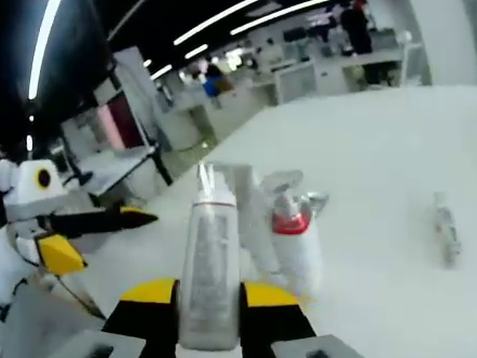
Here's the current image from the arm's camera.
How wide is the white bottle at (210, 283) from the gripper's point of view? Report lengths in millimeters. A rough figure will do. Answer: around 26 millimeters
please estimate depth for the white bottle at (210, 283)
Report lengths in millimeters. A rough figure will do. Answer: around 95 millimeters
